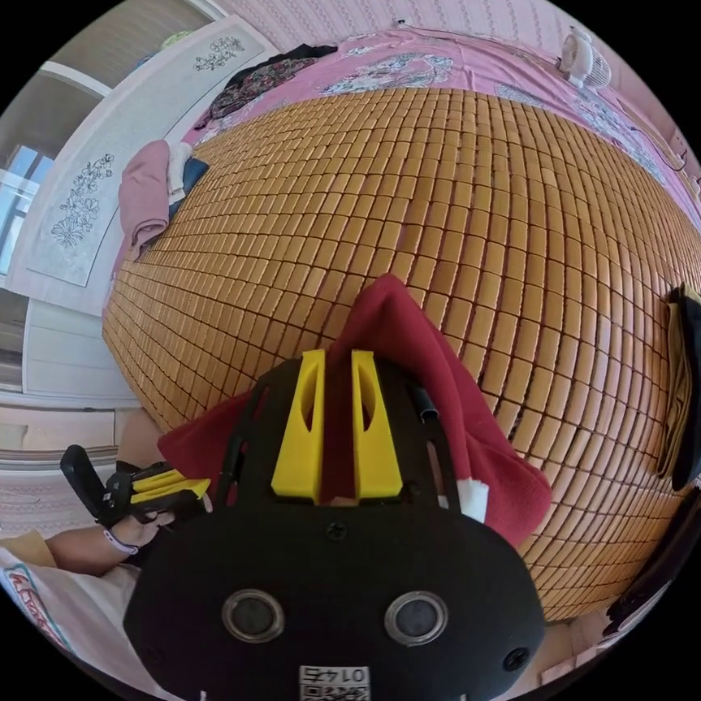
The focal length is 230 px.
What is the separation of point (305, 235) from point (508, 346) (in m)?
0.25

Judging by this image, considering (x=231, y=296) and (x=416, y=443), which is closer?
(x=416, y=443)

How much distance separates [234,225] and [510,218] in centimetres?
38.0

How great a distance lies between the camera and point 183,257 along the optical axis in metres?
0.34

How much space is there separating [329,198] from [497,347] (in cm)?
25.8

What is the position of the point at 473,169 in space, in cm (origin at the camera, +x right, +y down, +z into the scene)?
(15.4, -21.9, 20.1)

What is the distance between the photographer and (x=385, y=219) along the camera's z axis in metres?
0.23

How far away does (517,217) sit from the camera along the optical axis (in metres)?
0.18

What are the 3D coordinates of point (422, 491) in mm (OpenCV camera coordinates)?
(22, 41, 57)

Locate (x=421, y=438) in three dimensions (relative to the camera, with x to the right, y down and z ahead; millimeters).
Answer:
(25, 30, 73)

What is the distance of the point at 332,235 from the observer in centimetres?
24.4

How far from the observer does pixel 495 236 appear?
0.617 feet

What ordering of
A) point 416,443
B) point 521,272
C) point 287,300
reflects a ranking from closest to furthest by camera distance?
1. point 416,443
2. point 521,272
3. point 287,300

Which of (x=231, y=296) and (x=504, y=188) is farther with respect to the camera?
(x=231, y=296)

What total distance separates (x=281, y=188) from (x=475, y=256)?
288 mm

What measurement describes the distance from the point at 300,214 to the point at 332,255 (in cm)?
8.8

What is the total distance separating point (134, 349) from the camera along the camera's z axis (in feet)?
1.23

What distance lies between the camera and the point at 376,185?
0.24m

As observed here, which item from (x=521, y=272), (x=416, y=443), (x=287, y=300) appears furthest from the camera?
(x=287, y=300)

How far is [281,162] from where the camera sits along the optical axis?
0.981 ft

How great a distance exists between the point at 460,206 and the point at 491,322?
0.438 feet

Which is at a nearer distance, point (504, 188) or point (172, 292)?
point (504, 188)

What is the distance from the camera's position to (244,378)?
0.820 feet
